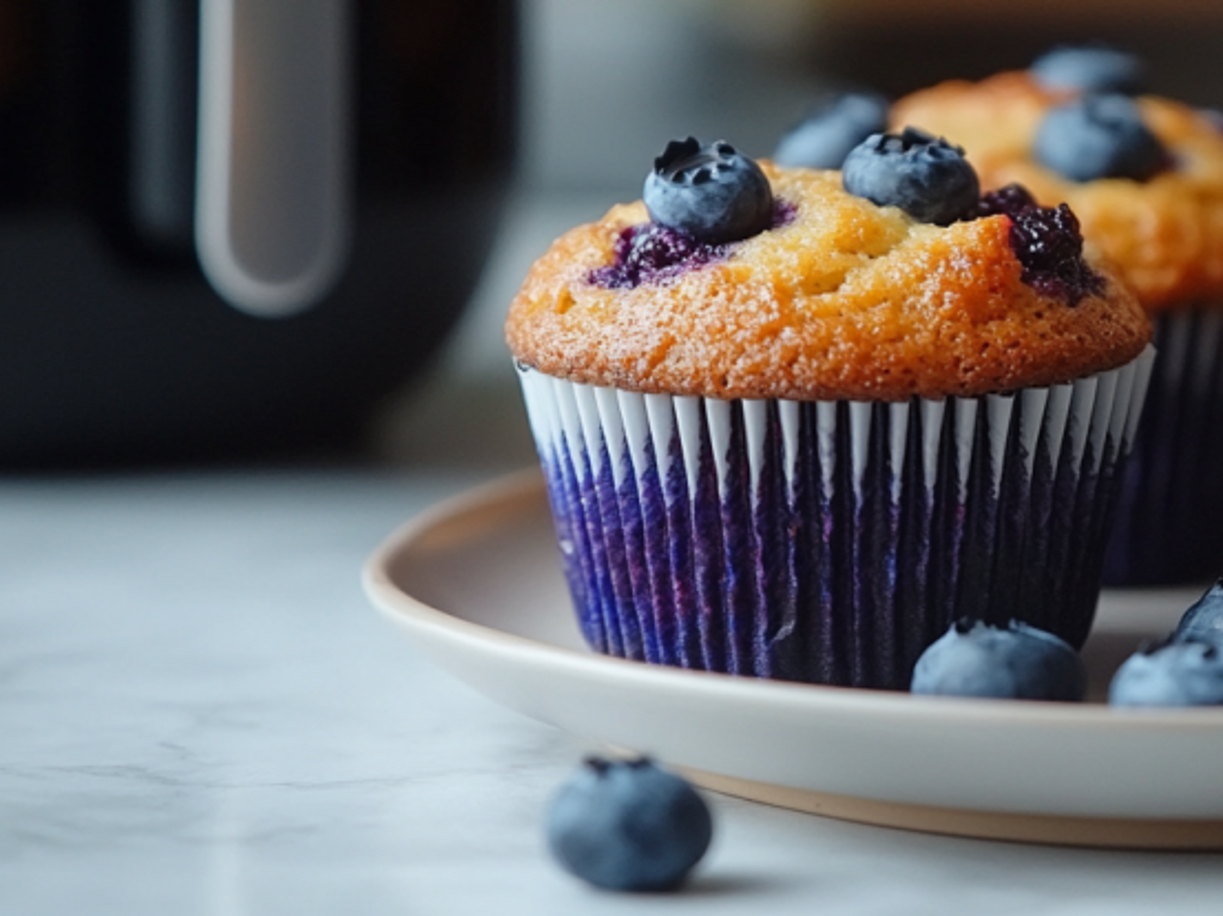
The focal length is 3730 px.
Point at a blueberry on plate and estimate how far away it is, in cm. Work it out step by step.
Position in the image: (1000, 664)
Edge pixels: (916, 660), (1084, 671)
Size in the image = √((1084 - 916)² + (671 - 660)²) = 168 px
True size ≈ 1.7 cm
Depth = focal length · true size / size in the image = 3730 · 1.7 / 168 = 37.7 cm
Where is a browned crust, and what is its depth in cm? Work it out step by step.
Position in the image: (819, 313)
Edge pixels: (509, 313), (1146, 317)
Size in the image = √((1146 - 509)² + (317 - 313)²) = 637 px
True size ≈ 7.0 cm
Depth = focal length · true size / size in the image = 3730 · 7.0 / 637 = 41.0 cm
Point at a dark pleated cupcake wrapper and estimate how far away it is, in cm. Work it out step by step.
Position in the image: (830, 518)
Edge pixels: (560, 532), (1109, 505)
Size in the image = √((1109 - 560)² + (532 - 505)²) = 550 px
True size ≈ 6.1 cm
Depth = focal length · true size / size in the image = 3730 · 6.1 / 550 = 41.4 cm
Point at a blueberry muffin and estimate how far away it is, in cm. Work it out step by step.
Position in the image: (828, 410)
Edge pixels: (531, 419), (1137, 401)
Size in the image = √((1137 - 531)² + (419 - 401)²) = 606 px
True size ≈ 6.8 cm
Depth = focal length · true size / size in the image = 3730 · 6.8 / 606 = 41.9 cm
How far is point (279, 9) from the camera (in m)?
0.481
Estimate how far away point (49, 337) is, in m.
0.495
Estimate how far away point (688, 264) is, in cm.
41.9
